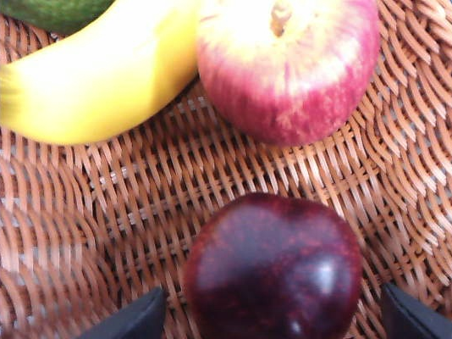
How do I reposition the tool tip sideways and up or down so it's aimed at the dark maroon plum in centimeters? 0.1 to the left; 1.5 up
